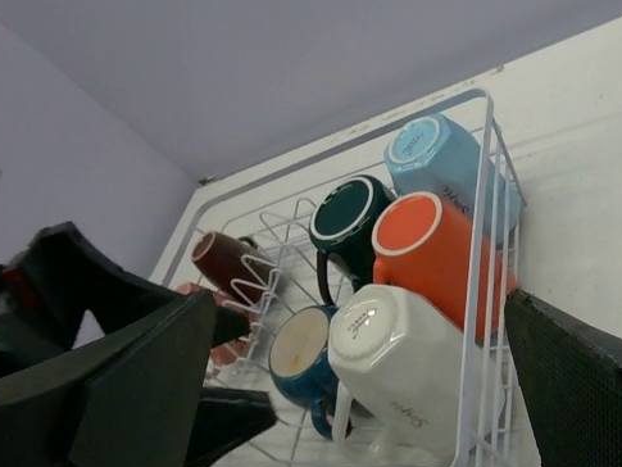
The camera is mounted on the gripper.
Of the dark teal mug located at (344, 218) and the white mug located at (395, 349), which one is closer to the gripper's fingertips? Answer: the white mug
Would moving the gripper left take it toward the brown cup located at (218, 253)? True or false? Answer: true
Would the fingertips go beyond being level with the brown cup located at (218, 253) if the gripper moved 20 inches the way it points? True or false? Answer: true
